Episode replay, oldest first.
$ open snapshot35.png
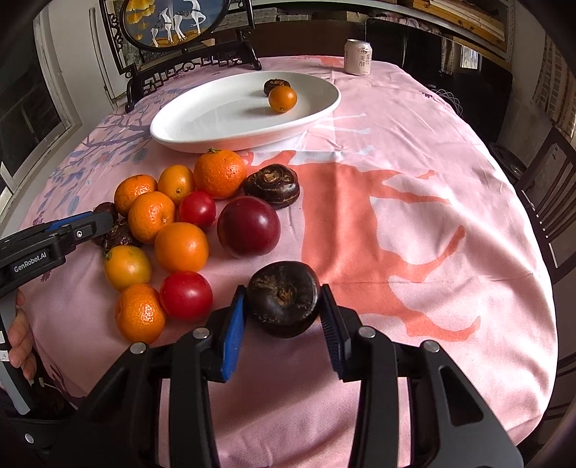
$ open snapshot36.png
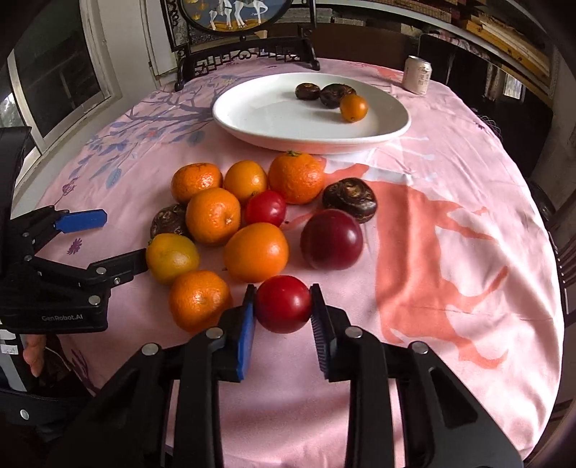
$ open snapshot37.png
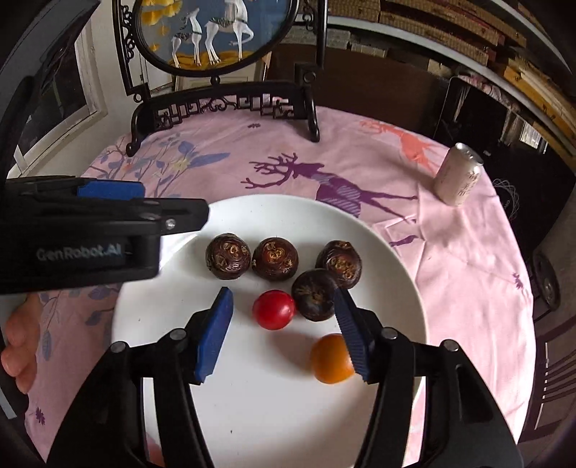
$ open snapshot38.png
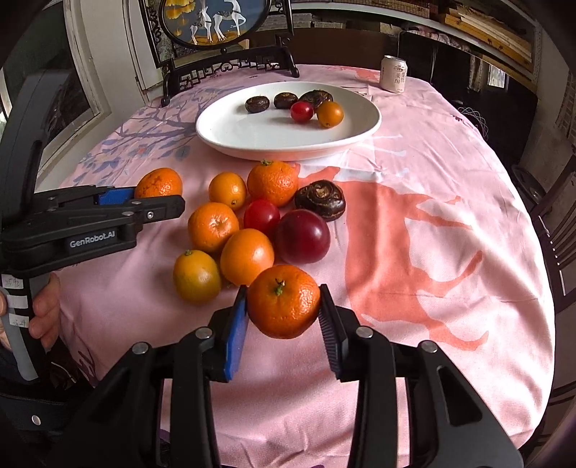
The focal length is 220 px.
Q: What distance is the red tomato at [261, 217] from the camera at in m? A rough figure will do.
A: Approximately 0.17 meters.
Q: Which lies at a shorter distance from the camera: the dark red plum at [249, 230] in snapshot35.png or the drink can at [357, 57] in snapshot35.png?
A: I'd say the dark red plum.
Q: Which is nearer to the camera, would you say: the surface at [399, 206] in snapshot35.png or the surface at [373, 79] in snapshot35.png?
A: That's the surface at [399, 206] in snapshot35.png.
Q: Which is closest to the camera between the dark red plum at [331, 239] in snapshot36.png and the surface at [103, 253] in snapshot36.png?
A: The dark red plum at [331, 239] in snapshot36.png is the nearer one.
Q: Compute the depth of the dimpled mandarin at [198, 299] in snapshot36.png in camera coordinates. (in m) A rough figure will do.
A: Depth: 0.11 meters.
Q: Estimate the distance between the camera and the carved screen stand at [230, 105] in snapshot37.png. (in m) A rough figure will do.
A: It's about 0.37 meters away.
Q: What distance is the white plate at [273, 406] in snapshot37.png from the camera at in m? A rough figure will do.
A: Roughly 0.13 meters.
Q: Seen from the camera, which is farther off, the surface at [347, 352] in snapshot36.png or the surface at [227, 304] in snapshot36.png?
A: The surface at [227, 304] in snapshot36.png is further away.
